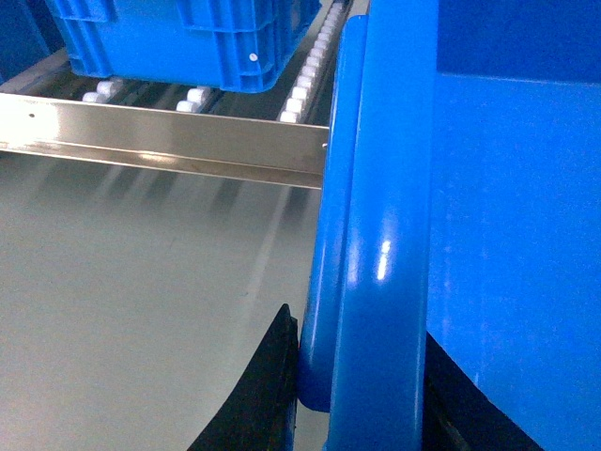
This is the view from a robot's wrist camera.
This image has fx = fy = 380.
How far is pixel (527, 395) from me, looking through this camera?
8.2 inches
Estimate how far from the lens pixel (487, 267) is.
8.9 inches
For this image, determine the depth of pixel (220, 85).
21.7 inches
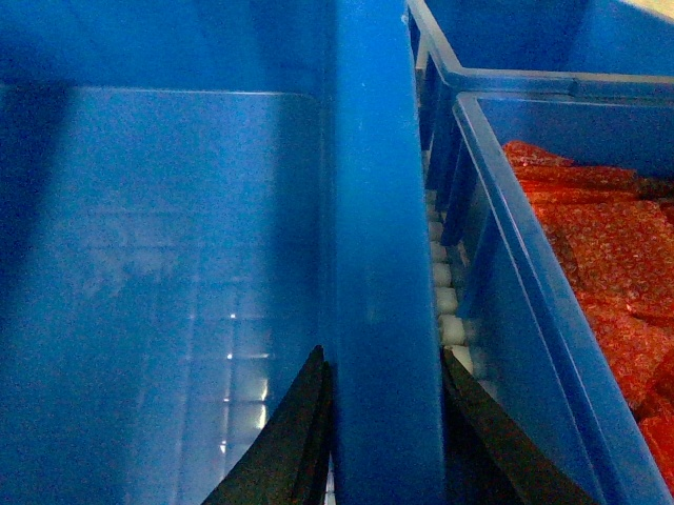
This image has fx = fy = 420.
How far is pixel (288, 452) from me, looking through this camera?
2.6 inches
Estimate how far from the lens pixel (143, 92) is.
10.8 inches
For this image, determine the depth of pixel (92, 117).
10.6 inches
